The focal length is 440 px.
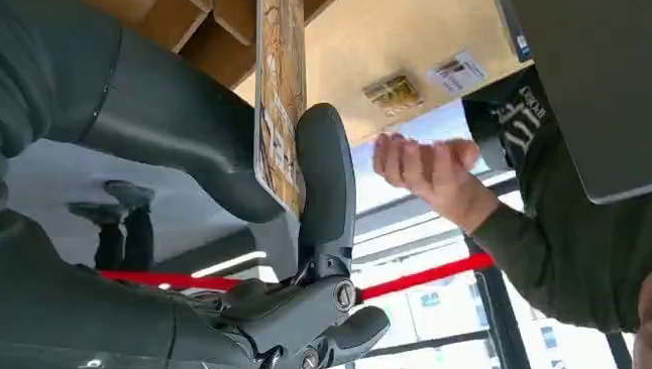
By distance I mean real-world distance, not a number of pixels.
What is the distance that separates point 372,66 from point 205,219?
9.337ft

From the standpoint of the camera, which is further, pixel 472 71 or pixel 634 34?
pixel 472 71

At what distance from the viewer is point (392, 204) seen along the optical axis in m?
3.667

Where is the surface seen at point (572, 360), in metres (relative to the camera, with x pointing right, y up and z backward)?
(1.626, -1.163, -2.848)

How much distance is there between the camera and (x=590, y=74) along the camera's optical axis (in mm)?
222

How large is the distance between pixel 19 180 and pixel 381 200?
2.438 metres

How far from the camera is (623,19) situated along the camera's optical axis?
0.218 metres

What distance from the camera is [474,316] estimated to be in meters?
3.295

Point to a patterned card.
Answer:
[280, 85]

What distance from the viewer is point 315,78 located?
50.6cm

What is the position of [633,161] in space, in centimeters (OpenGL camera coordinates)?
(13.8, 1.0, -20.0)

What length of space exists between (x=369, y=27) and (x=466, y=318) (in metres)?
3.279

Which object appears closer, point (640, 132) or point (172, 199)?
point (640, 132)

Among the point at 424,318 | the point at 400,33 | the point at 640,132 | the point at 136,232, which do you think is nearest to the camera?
the point at 640,132

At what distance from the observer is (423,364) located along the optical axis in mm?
3397

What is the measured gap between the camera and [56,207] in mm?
2459

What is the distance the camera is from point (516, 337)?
118.55 inches

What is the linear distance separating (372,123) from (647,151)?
45.7 centimetres
